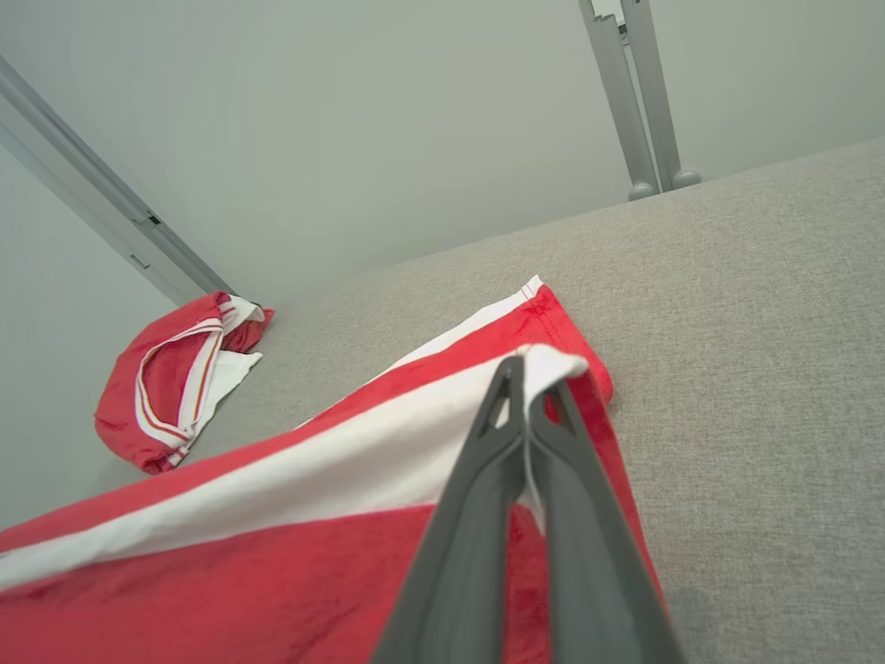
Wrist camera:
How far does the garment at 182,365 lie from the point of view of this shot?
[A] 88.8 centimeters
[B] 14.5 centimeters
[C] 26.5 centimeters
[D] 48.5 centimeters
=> [D]
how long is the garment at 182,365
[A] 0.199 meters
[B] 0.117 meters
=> [A]
